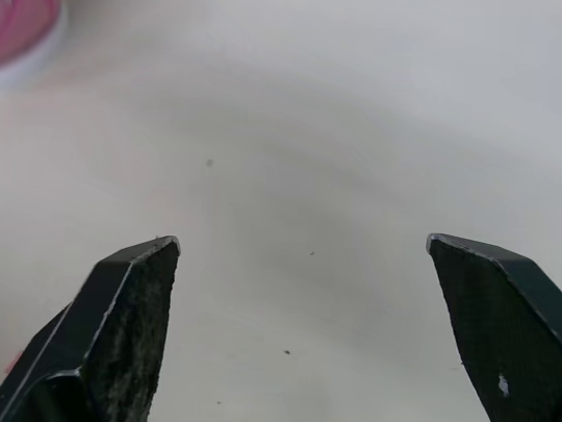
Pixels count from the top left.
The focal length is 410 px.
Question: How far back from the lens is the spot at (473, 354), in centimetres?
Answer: 8.1 centimetres

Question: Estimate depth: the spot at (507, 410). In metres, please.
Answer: 0.070 metres

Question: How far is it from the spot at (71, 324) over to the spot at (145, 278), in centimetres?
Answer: 1.8 centimetres

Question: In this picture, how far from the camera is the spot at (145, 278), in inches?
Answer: 2.9 inches

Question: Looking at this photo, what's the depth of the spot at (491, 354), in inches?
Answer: 2.9 inches

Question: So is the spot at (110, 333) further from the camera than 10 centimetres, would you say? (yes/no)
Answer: no

